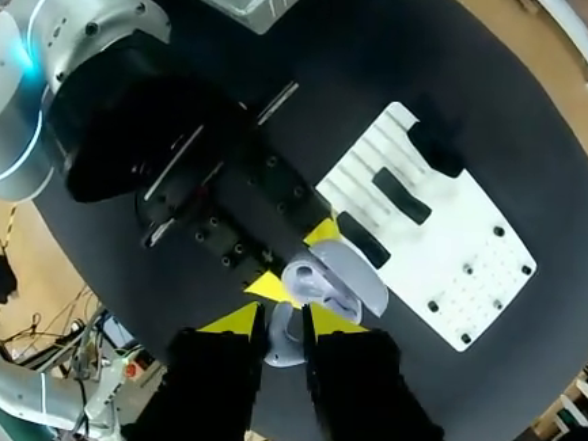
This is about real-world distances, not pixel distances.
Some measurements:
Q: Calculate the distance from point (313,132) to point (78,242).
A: 386 mm
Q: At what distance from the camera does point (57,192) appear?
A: 348 mm
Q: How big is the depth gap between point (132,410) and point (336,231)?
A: 274 mm
